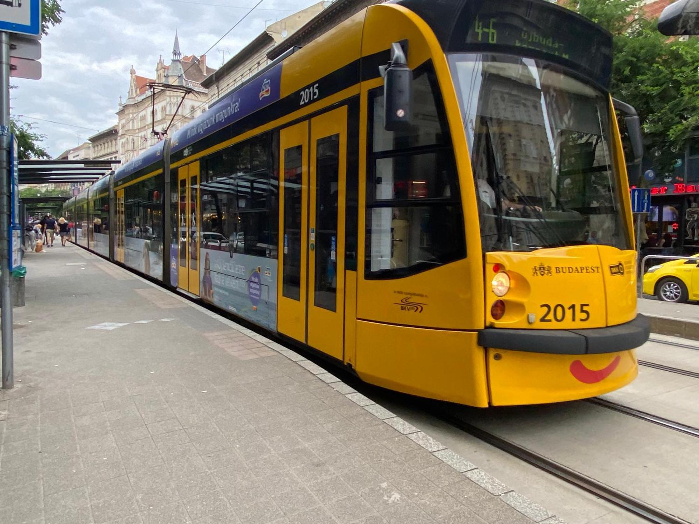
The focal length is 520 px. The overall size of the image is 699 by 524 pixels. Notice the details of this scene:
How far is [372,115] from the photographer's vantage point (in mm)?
4375

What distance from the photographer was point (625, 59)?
13742 mm

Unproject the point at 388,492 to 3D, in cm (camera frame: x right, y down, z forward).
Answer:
(21, 126, 285)

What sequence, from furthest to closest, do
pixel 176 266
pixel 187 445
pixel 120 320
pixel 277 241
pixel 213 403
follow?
pixel 176 266
pixel 120 320
pixel 277 241
pixel 213 403
pixel 187 445

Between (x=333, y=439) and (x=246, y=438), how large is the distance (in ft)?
1.94

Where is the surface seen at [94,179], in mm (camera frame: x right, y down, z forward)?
(-11794, -3834, 24078)

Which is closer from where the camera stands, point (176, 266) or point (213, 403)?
point (213, 403)

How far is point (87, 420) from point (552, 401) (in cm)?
346

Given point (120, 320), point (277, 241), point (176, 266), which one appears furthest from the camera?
point (176, 266)

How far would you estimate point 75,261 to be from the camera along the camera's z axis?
19.6 m

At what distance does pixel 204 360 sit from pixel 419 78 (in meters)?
3.56

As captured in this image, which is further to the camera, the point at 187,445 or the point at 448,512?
the point at 187,445

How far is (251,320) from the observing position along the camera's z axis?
7047 millimetres

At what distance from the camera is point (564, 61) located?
427 centimetres

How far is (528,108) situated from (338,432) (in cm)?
283

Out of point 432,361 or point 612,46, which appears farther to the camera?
point 612,46

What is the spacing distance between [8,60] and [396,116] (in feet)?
10.6

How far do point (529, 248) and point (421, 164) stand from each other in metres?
1.02

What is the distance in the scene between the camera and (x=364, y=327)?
4.46 metres

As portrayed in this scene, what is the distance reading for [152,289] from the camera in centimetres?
1128

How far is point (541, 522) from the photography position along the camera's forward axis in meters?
2.59

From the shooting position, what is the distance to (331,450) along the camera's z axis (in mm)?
3357

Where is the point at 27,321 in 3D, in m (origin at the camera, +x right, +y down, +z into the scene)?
(-4.84, 0.89, 7.85)
